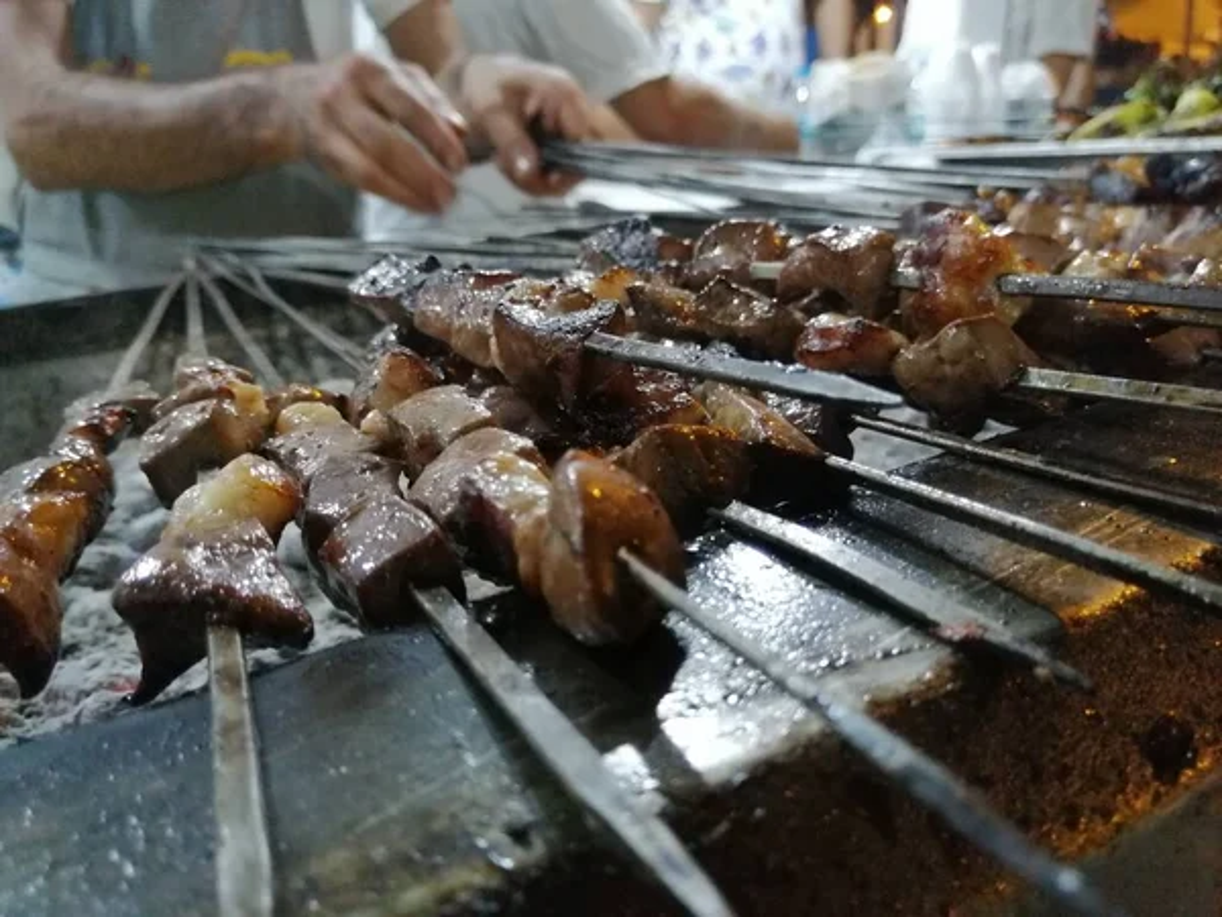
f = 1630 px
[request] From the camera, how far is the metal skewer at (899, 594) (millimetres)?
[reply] It's about 390 mm away.
